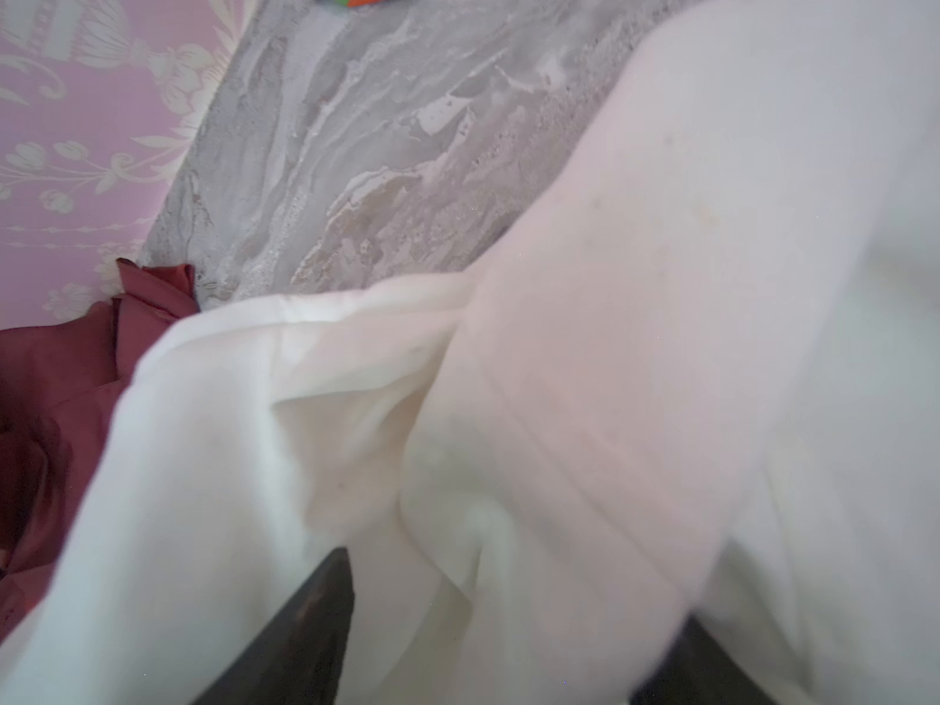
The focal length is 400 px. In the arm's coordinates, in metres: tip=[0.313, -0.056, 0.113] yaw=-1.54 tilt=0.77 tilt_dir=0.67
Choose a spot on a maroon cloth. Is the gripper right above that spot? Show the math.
Maroon cloth: pixel (7, 449)
Spot straight below the gripper: (584, 486)
Gap right in the picture ≈ -0.431 m
Gap up in the picture ≈ 0.001 m
Picture right, in the arm's axes = (cos(yaw), sin(yaw)) = (cos(-1.54), sin(-1.54)) = (0.031, -1.000)
Picture up, in the arm's axes = (-sin(yaw), cos(yaw)) = (1.000, 0.031)
Move = gap right × picture right + gap up × picture up = -0.431 × (0.031, -1.000) + 0.001 × (1.000, 0.031) = (-0.012, 0.431) m
Goal = tip + move = (0.313, -0.056) + (-0.012, 0.431) = (0.301, 0.375) m
Length of the move = √((-0.012)² + 0.431²) = 0.431 m
Lined up (within 0.02 m)? 0.431 ≥ 0.02, so no
